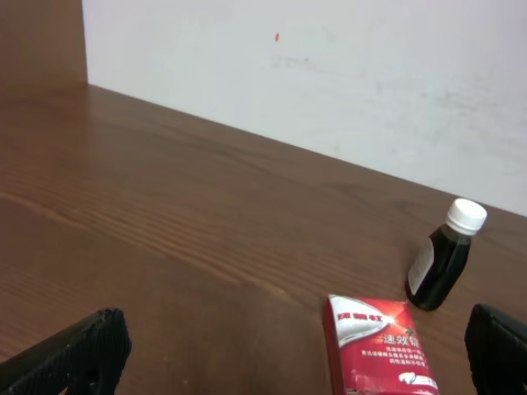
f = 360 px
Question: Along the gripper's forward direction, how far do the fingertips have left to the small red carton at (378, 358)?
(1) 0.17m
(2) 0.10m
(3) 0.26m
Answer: 2

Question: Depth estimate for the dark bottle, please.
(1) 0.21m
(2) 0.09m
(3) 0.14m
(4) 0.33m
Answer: 4

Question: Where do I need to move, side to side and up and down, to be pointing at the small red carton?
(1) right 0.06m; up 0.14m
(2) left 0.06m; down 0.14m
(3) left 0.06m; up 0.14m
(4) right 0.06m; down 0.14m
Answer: 4

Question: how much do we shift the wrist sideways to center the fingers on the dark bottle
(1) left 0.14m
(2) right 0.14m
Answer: 2

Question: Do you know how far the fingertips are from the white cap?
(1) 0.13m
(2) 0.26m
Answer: 2

